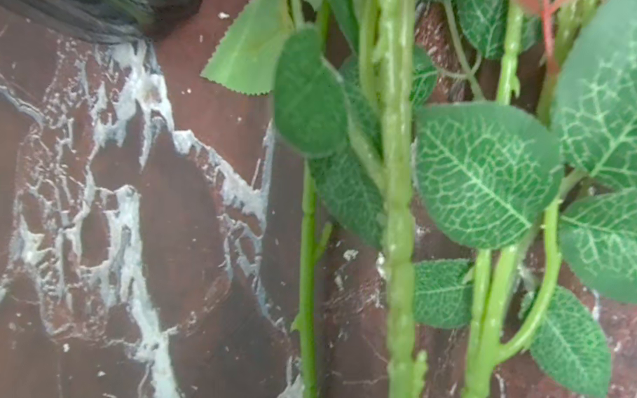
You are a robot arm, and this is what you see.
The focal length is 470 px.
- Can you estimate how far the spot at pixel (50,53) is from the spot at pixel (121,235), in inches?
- 3.8 inches
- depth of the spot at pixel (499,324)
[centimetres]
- 11.3 centimetres
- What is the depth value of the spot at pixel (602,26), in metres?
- 0.083 metres
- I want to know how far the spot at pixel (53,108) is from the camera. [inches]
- 10.1 inches
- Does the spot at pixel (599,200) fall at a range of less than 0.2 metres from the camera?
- yep
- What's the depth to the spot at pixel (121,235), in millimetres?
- 229 millimetres
